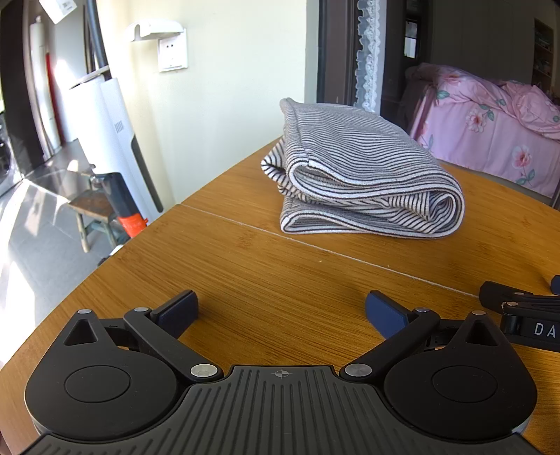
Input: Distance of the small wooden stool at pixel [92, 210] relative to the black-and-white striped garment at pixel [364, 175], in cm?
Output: 91.6 centimetres
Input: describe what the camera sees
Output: A black gripper faces a wood-look table with a folded striped cloth on it, with a white wall and pink floral fabric in the background.
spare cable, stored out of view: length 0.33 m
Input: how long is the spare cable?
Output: 0.33 m
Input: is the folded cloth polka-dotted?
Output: no, it's striped
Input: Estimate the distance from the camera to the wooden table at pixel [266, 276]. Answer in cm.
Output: 17.5 centimetres
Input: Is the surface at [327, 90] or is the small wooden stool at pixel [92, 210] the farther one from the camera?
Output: the small wooden stool at pixel [92, 210]
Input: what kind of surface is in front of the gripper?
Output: It's a smooth brown wood-look tabletop in an indoor room.
